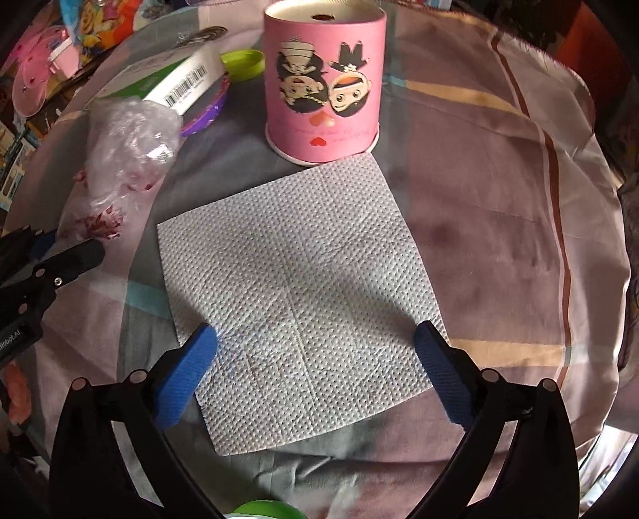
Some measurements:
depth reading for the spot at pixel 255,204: 5 inches
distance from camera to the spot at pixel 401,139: 6 inches
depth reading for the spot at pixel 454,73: 7 inches
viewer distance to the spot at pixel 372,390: 4 inches
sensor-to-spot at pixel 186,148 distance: 6 inches
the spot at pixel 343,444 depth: 4 inches
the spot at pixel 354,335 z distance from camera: 4 inches
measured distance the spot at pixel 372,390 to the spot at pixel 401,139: 6 inches
